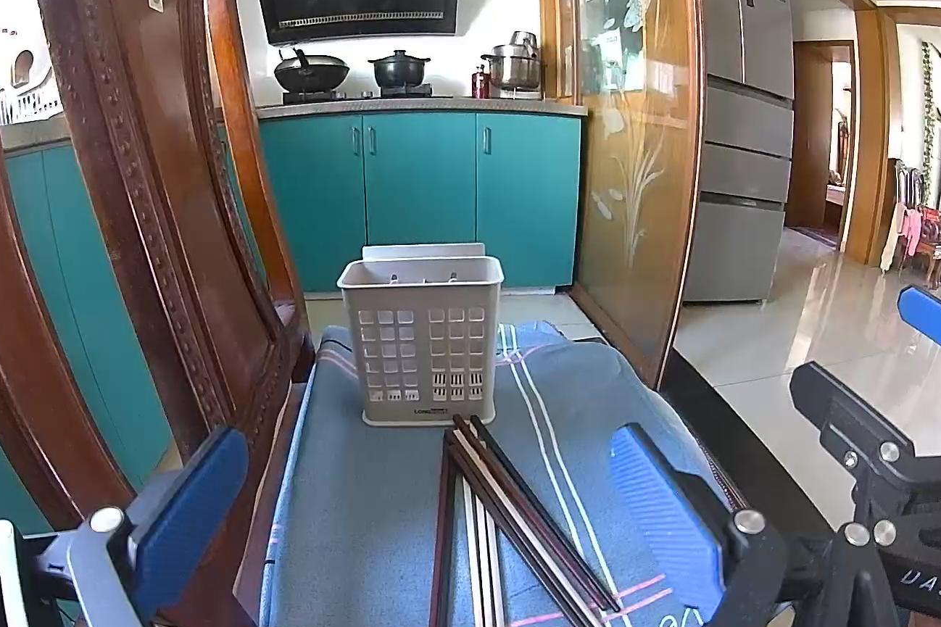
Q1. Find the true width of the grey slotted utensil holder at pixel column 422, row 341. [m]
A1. Approximately 0.131 m.

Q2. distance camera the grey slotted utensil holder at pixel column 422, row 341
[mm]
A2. Looks like 399 mm.

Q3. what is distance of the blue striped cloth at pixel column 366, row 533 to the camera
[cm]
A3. 31.0 cm.

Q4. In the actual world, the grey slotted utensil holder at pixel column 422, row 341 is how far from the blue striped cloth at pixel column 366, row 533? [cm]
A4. Somewhere around 17.5 cm.

